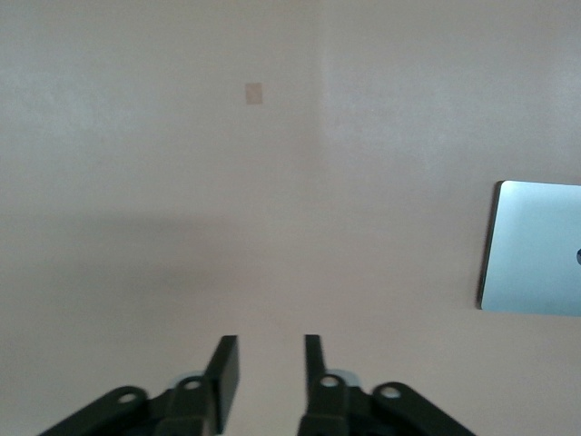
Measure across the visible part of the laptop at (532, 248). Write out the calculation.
Actual size: about 21.1 cm
Opposite edges: (529, 312), (537, 182)
Size in pixels = sqrt((537 - 529)^2 + (312 - 182)^2) = 130 px
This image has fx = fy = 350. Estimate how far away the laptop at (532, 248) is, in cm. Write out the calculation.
Depth = focal length * actual size / size in pixels = 350 * 21.1 / 130 = 56.8 cm
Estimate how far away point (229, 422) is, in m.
0.60
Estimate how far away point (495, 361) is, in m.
0.59
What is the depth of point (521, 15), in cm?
50.0
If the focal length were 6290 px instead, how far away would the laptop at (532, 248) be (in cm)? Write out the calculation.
Depth = focal length * actual size / size in pixels = 6290 * 21.1 / 130 = 1020.9 cm
